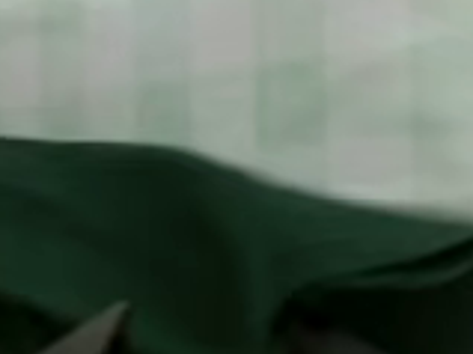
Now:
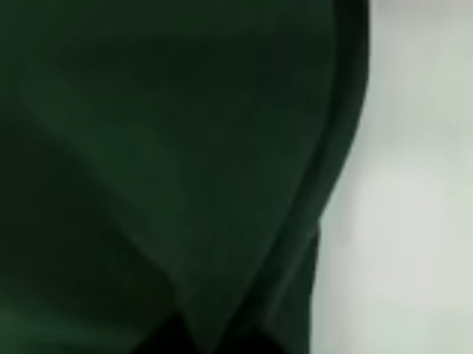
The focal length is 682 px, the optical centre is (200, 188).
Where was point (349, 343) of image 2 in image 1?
out of view
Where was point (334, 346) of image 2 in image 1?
out of view
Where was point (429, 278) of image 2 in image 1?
out of view
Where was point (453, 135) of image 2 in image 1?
out of view
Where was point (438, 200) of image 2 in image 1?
out of view
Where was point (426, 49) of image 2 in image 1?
out of view
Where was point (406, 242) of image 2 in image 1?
out of view
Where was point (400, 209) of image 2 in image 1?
out of view
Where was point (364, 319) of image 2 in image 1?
out of view
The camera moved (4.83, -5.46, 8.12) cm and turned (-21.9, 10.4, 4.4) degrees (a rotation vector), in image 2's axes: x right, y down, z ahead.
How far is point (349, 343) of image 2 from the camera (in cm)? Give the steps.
In image 1: out of view, so can't triangulate
Estimated depth ≈ 22.5 cm
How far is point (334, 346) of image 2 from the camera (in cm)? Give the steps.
In image 1: out of view, so can't triangulate
Estimated depth ≈ 22.7 cm
